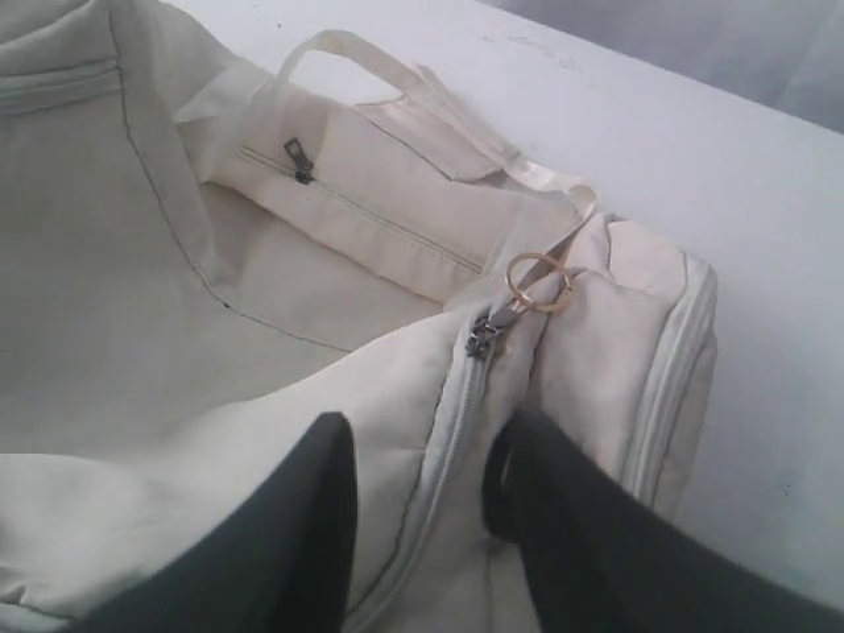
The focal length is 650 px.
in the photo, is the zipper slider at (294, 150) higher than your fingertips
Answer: yes
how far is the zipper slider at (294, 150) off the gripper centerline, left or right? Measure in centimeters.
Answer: left 8.6
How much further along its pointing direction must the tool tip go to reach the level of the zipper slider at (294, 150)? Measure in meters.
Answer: 0.359
